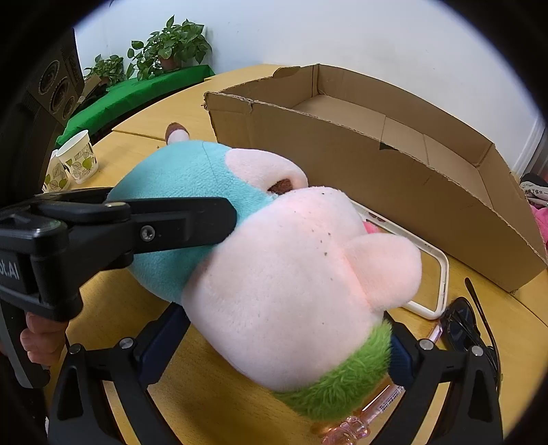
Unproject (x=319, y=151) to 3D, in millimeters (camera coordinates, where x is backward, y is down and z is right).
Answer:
(-163, -71, 36)

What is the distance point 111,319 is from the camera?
12.4 cm

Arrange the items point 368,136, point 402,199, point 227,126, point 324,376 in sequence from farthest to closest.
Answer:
1. point 227,126
2. point 402,199
3. point 368,136
4. point 324,376

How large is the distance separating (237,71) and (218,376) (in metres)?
0.90

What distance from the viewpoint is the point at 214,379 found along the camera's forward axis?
110 mm

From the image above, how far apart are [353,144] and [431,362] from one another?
0.15m

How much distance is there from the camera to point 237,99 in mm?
153

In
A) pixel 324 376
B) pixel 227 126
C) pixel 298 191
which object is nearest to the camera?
pixel 324 376

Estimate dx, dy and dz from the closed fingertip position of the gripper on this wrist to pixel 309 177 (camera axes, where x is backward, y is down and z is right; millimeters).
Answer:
(-67, -94, 31)

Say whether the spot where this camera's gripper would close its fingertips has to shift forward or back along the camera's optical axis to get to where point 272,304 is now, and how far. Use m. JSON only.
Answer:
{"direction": "back", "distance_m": 0.059}

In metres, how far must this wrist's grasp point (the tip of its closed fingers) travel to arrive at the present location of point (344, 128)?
0.12

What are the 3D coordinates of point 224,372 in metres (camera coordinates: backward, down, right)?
(-0.113, 0.088, -0.033)

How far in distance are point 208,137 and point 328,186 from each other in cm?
19.5

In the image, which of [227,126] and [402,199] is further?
[227,126]

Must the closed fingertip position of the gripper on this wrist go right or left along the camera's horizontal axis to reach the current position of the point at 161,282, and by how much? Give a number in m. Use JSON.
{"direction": "left", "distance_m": 0.052}

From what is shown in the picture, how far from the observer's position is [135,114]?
36.9 centimetres

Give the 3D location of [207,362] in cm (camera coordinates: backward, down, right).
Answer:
(-11.7, 8.3, -4.5)

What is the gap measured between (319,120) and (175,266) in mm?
136

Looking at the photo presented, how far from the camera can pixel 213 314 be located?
0.07 m

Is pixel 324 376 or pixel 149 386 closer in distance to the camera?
pixel 324 376

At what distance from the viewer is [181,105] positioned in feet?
1.21

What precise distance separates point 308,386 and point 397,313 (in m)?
0.11

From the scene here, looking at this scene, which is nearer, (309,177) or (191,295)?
(191,295)

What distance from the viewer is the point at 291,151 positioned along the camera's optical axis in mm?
178

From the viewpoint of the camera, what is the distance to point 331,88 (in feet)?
1.23

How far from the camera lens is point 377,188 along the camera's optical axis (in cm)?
16.2

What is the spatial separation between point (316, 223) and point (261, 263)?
0.03 meters
